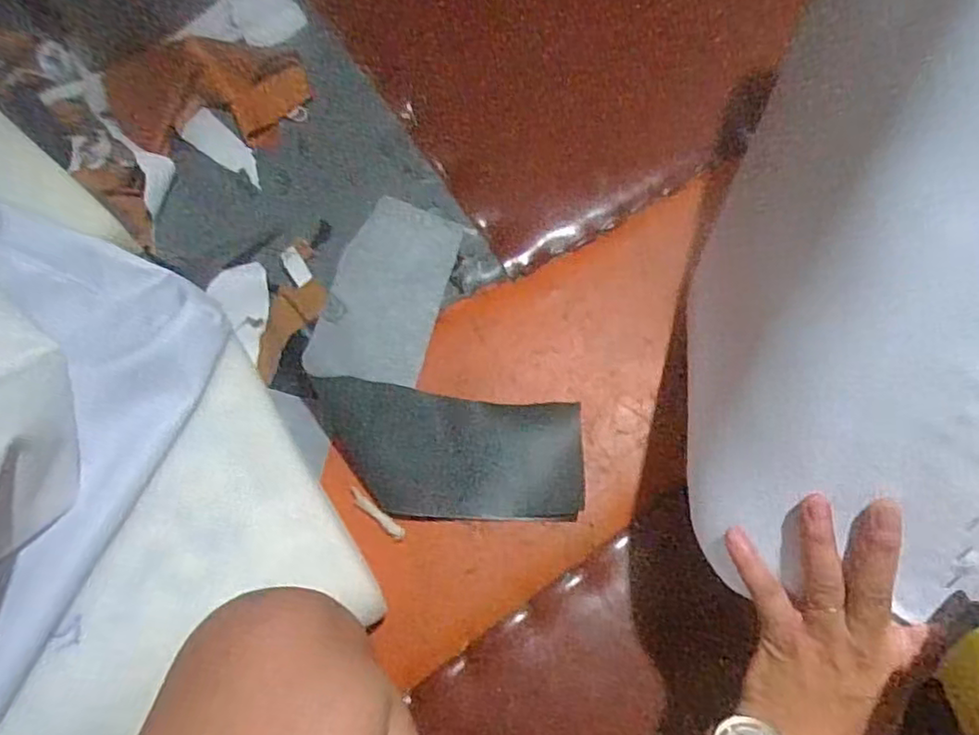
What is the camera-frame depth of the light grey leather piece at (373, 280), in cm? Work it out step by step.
Opposite edges: (412, 205), (355, 377)
Physical size across the line of sight ≈ 18.7 cm
Size in pixels = √((412 - 355)² + (377 - 205)²) = 181 px
Focal length ≈ 650 px
Depth = focal length × physical size / size in pixels = 650 × 18.7 / 181 = 67.2 cm
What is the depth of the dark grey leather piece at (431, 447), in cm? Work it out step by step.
Opposite edges: (313, 414), (582, 446)
Physical size across the line of sight ≈ 25.5 cm
Size in pixels = √((582 - 313)² + (446 - 414)²) = 271 px
Depth = focal length × physical size / size in pixels = 650 × 25.5 / 271 = 61.2 cm
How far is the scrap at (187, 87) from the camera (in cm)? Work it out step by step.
Opposite edges: (106, 104), (310, 85)
Physical size across the line of sight ≈ 24.6 cm
Size in pixels = √((310 - 106)² + (104 - 85)²) = 205 px
Depth = focal length × physical size / size in pixels = 650 × 24.6 / 205 = 78.0 cm
